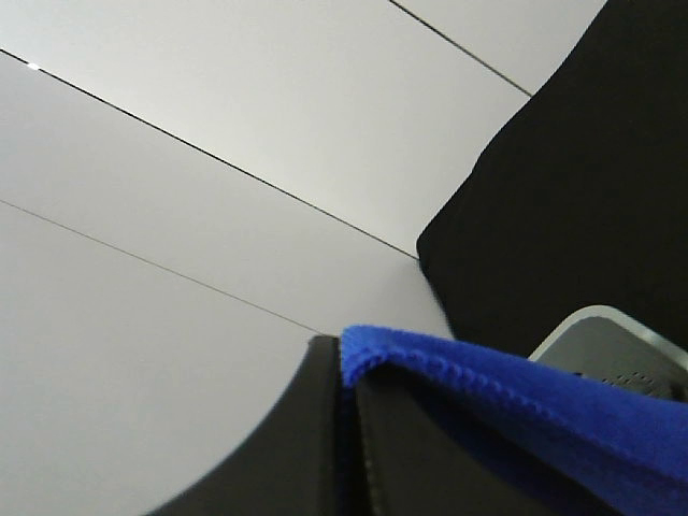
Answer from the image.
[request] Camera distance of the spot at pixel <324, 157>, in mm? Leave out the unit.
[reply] 1054
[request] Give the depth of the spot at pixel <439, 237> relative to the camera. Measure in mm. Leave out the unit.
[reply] 1167
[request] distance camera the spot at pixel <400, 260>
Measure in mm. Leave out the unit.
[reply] 1156
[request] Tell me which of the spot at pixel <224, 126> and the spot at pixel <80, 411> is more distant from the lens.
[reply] spot at pixel <224, 126>
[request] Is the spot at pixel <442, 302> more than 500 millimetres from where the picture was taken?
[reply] yes
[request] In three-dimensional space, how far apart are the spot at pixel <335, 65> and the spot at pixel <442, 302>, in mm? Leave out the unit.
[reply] 499
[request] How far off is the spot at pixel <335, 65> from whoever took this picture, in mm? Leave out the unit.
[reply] 973
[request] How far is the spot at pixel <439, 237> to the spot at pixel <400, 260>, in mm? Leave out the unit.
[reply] 101
